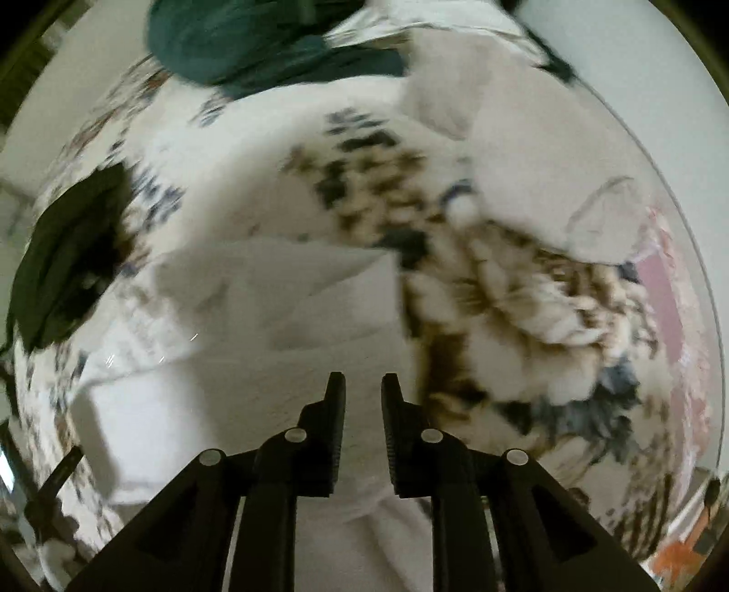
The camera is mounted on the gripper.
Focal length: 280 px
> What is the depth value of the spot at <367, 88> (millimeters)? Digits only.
268
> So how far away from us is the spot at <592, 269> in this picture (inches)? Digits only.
7.4
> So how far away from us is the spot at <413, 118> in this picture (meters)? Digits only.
0.249
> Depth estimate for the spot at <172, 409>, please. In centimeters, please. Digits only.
20.0
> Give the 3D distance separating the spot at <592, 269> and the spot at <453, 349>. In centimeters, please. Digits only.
15.7
